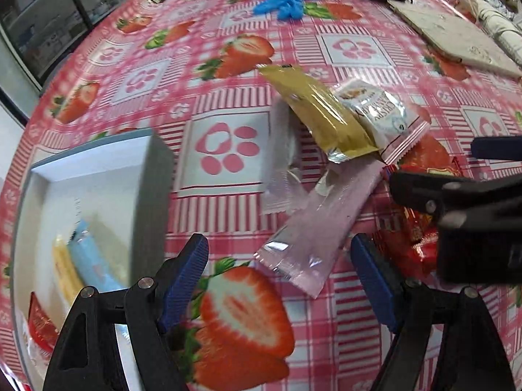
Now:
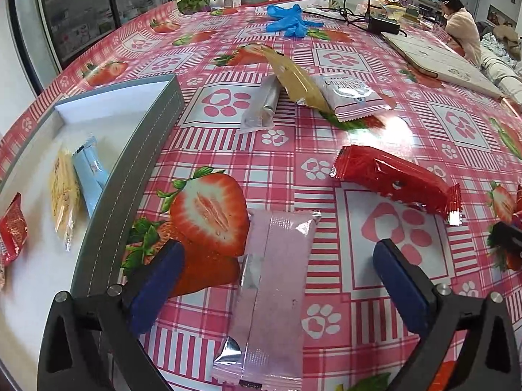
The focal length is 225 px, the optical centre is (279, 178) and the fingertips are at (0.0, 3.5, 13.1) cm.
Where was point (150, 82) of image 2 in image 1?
[127, 138]
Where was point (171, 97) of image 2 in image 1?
[158, 159]
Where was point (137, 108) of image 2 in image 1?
[122, 165]
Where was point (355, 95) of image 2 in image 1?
[396, 122]
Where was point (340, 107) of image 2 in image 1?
[386, 149]
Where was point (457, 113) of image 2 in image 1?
[489, 117]
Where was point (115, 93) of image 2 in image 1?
[91, 152]
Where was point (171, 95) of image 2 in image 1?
[157, 156]
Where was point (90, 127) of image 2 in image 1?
[78, 189]
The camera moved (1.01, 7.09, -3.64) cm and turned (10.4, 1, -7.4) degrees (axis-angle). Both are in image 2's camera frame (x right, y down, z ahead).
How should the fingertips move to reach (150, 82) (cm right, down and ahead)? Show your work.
In image 1: (127, 138)
Lens distortion: too large to triangulate
Depth by eye ≈ 16.8 cm
Right of the camera ≈ -12.0 cm
Down from the camera ≈ -8.8 cm
From the fingertips = (right, down, depth) − fingertips = (-12.0, -8.8, 16.8) − (0.0, 3.5, 13.1) = (-12.0, -12.3, 3.7) cm
Between the fingers? no
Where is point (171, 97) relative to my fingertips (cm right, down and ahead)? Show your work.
In image 1: (158, 159)
Lens distortion: too large to triangulate
Depth by eye ≈ 15.9 cm
Right of the camera ≈ -8.8 cm
Down from the camera ≈ -6.6 cm
From the fingertips = (right, down, depth) − fingertips = (-8.8, -6.6, 15.9) − (0.0, 3.5, 13.1) = (-8.8, -10.1, 2.8) cm
Between the fingers? no
